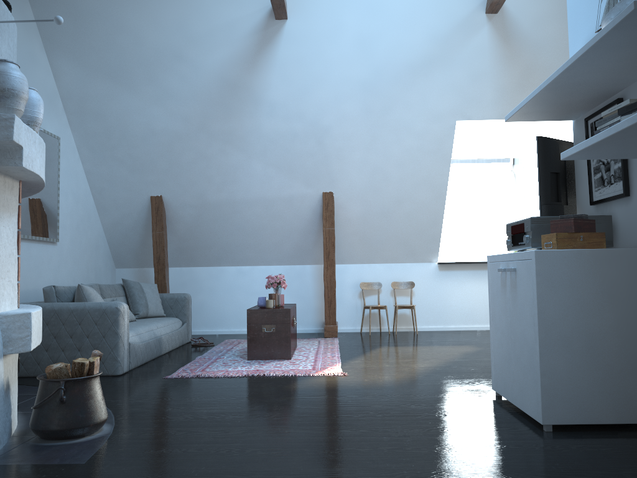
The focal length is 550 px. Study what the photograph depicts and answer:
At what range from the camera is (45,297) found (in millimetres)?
4926

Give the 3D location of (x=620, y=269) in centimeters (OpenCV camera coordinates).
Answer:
(155, 15, 283)

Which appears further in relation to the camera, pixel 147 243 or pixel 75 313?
pixel 147 243

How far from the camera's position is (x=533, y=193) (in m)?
7.96

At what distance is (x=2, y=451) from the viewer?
8.70ft

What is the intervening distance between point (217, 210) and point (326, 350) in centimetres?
252

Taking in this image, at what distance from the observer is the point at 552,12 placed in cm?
574

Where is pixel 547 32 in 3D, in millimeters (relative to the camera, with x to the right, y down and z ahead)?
(2428, -2196, 5858)

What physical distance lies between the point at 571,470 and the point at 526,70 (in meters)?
4.94

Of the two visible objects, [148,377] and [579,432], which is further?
[148,377]

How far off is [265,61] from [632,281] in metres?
4.47

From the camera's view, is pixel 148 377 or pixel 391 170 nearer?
pixel 148 377

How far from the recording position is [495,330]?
355 cm

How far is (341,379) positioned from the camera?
4286 mm

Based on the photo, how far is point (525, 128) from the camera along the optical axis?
271 inches

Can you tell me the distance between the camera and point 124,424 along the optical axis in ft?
10.1

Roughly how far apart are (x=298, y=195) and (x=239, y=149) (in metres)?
0.98

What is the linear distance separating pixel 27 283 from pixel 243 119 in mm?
2914

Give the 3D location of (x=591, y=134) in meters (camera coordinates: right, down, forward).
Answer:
(1.71, -0.65, 3.45)

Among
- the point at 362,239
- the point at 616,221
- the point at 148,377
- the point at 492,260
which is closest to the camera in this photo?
the point at 616,221

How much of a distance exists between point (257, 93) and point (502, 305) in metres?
4.00

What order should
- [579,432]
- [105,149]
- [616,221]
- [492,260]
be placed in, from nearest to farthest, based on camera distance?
[579,432], [616,221], [492,260], [105,149]

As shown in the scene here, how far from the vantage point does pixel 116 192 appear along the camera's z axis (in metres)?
7.10
